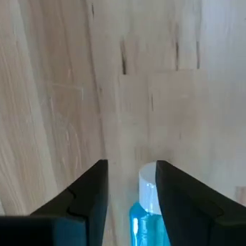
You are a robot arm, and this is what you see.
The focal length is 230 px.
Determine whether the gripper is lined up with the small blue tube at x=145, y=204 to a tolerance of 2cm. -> No.
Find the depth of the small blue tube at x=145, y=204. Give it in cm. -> 13.6
